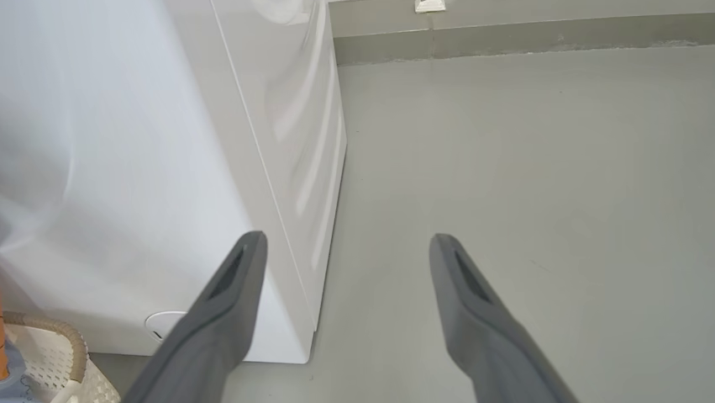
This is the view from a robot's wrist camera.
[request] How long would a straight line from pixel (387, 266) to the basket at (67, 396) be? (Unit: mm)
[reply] 347 mm
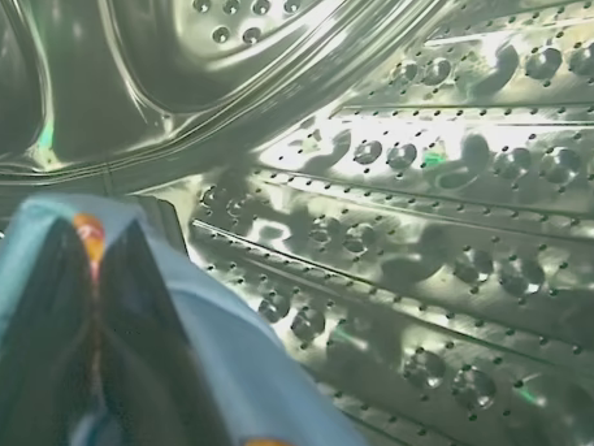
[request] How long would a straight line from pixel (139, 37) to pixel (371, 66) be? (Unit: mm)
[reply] 123 mm
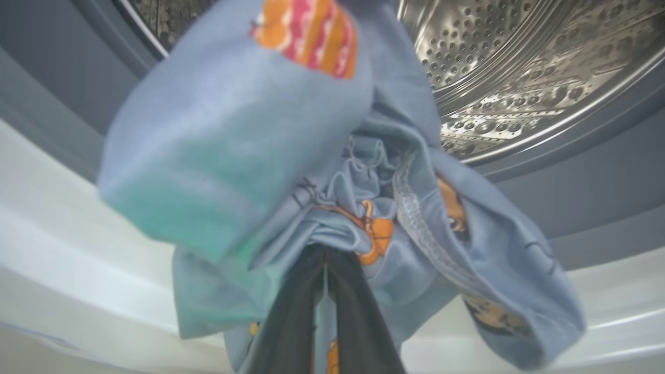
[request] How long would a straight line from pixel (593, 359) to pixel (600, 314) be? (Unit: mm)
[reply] 38 mm
